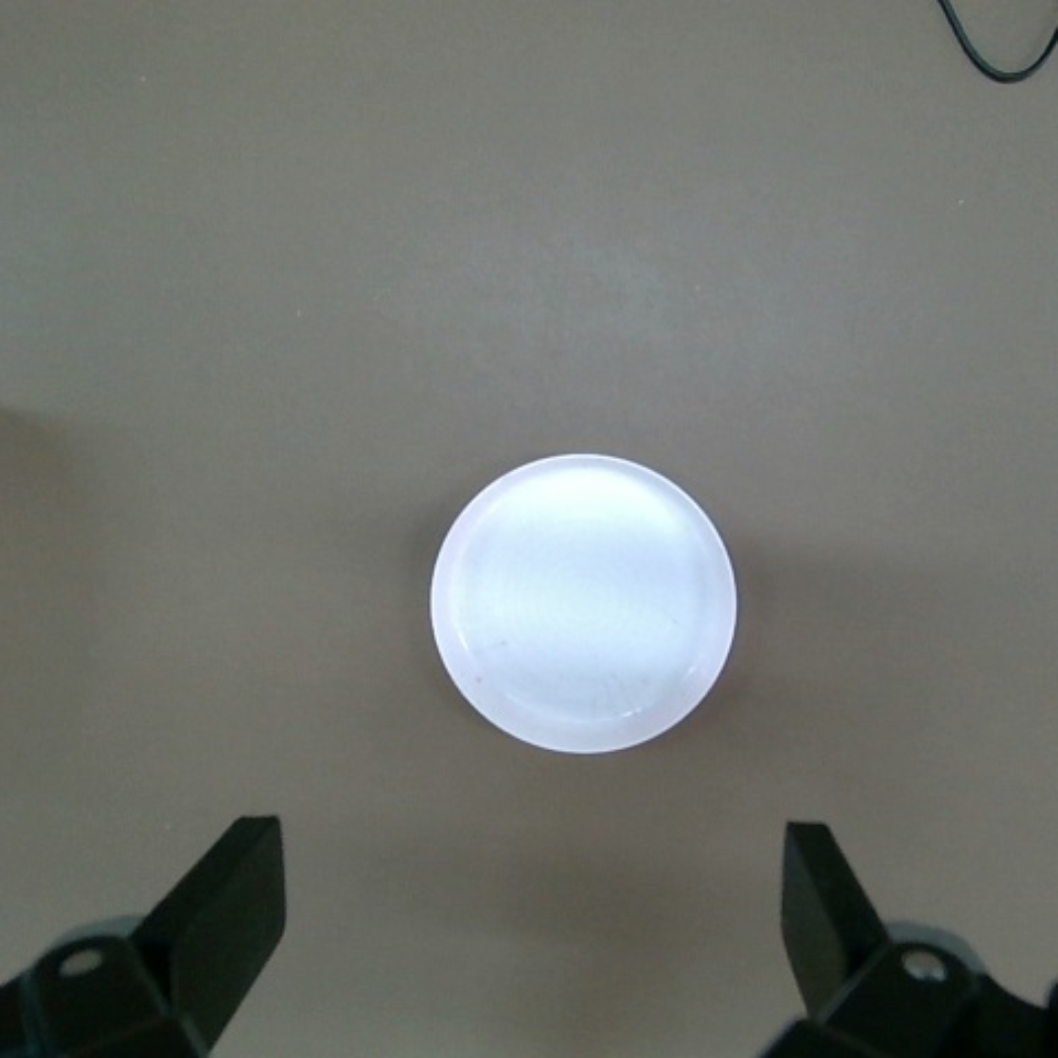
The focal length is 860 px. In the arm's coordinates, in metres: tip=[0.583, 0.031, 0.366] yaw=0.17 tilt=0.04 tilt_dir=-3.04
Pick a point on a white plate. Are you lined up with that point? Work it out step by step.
White plate: pixel (585, 578)
Where the gripper would land: (601, 561)
Offset right in the image ≈ -0.010 m
Offset up in the image ≈ -0.010 m
Image right, in the arm's axes = (cos(yaw), sin(yaw)) = (cos(0.17), sin(0.17)) = (0.986, 0.169)
Image up, in the arm's axes = (-sin(yaw), cos(yaw)) = (-0.169, 0.986)
Move = offset right · image right + offset up · image up = -0.010 · (0.986, 0.169) + (-0.010) · (-0.169, 0.986) = (-0.008, -0.012) m
New position = tip + move = (0.583, 0.031) + (-0.008, -0.012) = (0.575, 0.019) m
Distance to move = √((-0.008)² + (-0.012)²) = 0.014 m
Lined up (within 0.02 m)? 0.014 < 0.02, so yes
